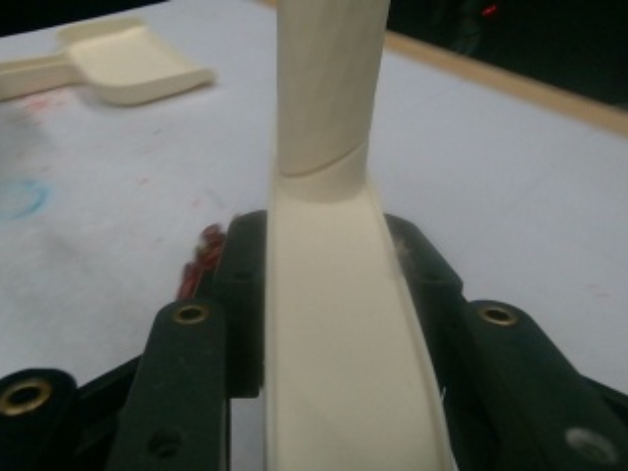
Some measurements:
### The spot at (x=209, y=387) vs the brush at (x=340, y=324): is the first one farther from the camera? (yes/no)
no

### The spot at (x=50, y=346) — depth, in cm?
18.6cm

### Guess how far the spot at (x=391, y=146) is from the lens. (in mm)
329mm

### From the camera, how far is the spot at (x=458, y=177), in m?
0.305m

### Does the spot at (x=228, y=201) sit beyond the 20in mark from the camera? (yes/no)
no

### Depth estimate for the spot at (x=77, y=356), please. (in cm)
18.4cm

